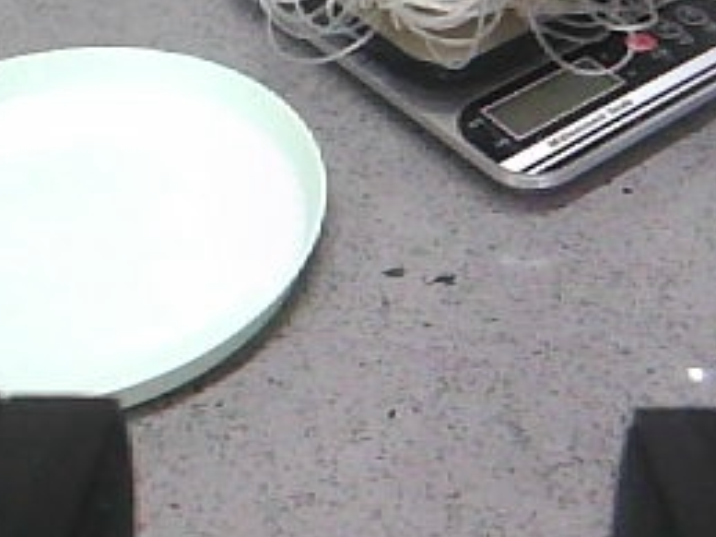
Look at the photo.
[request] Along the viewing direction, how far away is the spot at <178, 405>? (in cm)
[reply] 42.2 cm.
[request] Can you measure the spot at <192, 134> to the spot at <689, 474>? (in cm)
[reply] About 42.0 cm.
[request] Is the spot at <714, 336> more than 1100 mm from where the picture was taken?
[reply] no
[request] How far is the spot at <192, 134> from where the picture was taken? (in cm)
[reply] It's 50.9 cm away.
